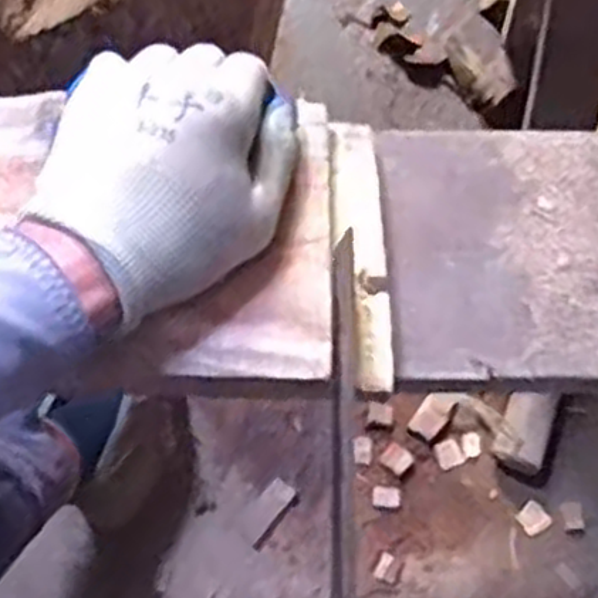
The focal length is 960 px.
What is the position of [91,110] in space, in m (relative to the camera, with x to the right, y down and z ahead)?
(-0.087, -0.079, 0.399)

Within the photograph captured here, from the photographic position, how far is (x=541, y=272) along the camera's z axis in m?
0.464

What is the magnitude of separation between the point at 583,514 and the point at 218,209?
2.081 feet

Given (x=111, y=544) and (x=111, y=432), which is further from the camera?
(x=111, y=544)

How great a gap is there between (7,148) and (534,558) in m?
0.643

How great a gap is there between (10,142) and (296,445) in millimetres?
515

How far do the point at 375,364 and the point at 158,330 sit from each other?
0.311 feet

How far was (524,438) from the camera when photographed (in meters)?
0.877

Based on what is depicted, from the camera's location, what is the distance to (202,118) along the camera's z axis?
38.0 centimetres

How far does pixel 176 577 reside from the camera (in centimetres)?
84.2

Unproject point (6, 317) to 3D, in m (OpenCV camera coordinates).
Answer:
(-0.103, 0.007, 0.334)

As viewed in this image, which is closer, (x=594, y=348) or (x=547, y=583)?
(x=594, y=348)

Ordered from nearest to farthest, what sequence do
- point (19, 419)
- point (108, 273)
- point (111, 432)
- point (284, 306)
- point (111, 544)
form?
1. point (108, 273)
2. point (284, 306)
3. point (19, 419)
4. point (111, 432)
5. point (111, 544)

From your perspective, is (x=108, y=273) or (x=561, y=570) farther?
(x=561, y=570)

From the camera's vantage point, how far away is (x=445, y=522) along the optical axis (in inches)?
34.68

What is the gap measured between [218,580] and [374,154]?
505 millimetres

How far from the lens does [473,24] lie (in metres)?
1.102

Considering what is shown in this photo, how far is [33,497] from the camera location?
1.937ft

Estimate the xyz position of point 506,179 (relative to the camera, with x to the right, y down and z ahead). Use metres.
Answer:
(0.102, -0.059, 0.483)

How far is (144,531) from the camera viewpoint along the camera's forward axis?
85.2 cm

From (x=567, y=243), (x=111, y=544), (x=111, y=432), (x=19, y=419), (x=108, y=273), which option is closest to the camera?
(x=108, y=273)

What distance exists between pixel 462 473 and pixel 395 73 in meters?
0.451

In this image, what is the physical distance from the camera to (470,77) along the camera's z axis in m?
1.066
